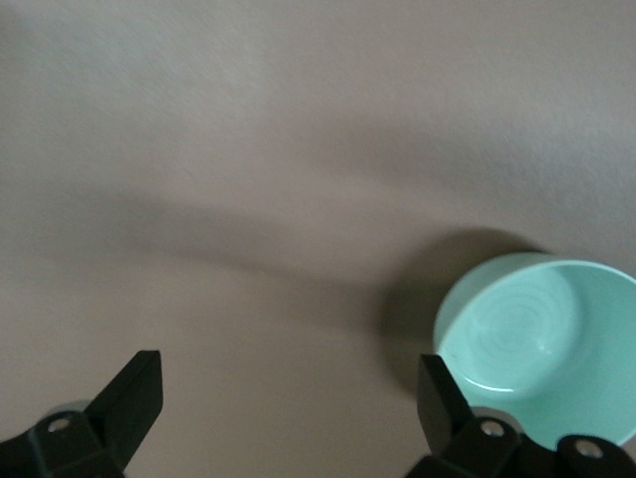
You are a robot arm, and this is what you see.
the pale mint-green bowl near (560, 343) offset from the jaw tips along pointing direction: 9.6 cm
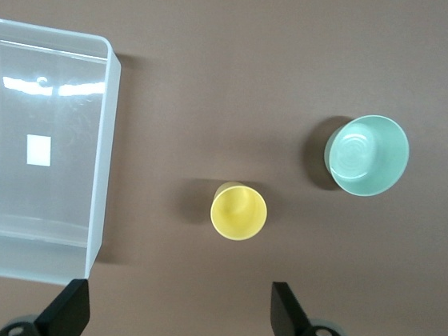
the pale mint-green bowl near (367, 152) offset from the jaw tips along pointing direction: 34.1 cm
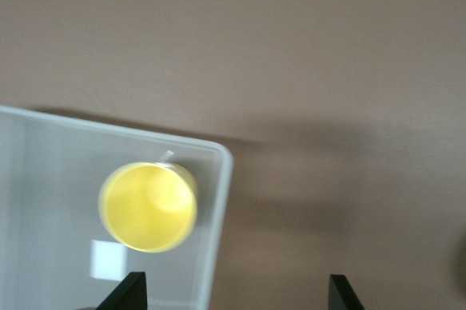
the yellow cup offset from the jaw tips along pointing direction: 16.4 cm
